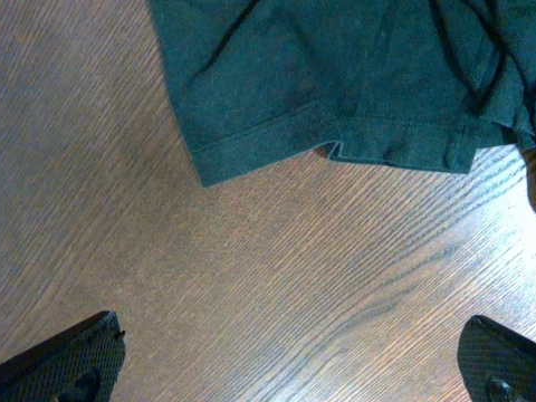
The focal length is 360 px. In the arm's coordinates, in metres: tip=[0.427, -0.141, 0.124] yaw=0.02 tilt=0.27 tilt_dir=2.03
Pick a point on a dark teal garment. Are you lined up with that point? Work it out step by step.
Dark teal garment: pixel (407, 83)
Going straight down, the gripper lands at: (316, 217)
Error right in the image ≈ 0.049 m
Error up in the image ≈ 0.078 m
Image right, in the arm's axes = (cos(yaw), sin(yaw)) = (cos(0.02), sin(0.02)) = (1.000, 0.020)
Image up, in the arm's axes = (-sin(yaw), cos(yaw)) = (-0.020, 1.000)
Move = error right × image right + error up × image up = 0.049 × (1.000, 0.020) + 0.078 × (-0.020, 1.000) = (0.047, 0.079) m
New position = tip + move = (0.427, -0.141) + (0.047, 0.079) = (0.474, -0.062) m
Length of the move = √(0.047² + 0.079²) = 0.092 m
Lined up (within 0.02 m)? 0.092 ≥ 0.02, so no
